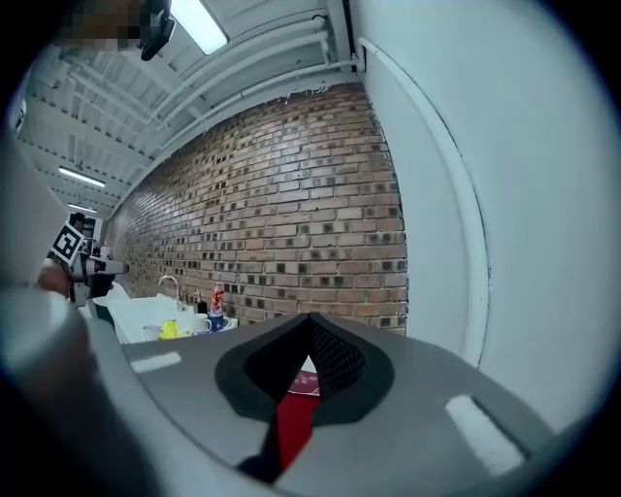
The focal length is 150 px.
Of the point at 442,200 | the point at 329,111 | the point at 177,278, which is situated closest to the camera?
the point at 442,200

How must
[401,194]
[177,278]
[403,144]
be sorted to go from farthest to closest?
[177,278] → [401,194] → [403,144]

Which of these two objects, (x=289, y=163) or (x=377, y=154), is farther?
(x=289, y=163)

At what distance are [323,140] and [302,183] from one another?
30.8cm

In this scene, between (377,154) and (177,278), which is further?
(177,278)

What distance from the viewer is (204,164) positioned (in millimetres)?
995

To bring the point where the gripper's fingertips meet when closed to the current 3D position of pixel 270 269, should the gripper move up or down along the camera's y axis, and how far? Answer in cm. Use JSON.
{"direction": "down", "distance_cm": 7.4}

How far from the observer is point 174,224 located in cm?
99.8

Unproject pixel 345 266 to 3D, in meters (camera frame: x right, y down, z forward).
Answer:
(0.156, 0.098, 0.631)

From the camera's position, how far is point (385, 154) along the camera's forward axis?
645 mm

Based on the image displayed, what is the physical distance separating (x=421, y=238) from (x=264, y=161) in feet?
3.044

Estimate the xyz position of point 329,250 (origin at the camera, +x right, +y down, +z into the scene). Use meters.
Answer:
(0.085, 0.030, 0.657)

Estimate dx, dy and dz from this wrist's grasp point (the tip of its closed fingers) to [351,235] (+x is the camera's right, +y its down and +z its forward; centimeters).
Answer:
(19.1, -9.3, 53.5)

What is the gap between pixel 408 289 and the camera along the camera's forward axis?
549mm

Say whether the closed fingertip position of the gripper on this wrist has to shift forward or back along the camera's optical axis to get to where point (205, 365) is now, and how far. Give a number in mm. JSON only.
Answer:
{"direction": "back", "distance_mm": 67}

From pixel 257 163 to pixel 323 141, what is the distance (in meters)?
0.428

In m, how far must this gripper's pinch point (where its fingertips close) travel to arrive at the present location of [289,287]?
0.601

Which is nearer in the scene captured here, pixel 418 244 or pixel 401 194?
pixel 418 244

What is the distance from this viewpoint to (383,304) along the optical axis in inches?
22.42

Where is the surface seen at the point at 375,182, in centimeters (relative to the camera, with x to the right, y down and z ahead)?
(31.5, -29.5, 64.2)

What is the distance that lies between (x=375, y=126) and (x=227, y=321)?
139.1 cm

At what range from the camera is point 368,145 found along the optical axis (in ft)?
2.211

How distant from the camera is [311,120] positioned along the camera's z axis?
2.570 feet

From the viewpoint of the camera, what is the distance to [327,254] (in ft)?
2.156

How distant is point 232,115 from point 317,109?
0.878m

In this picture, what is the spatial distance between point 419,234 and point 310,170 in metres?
0.606

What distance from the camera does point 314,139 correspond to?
29.78 inches
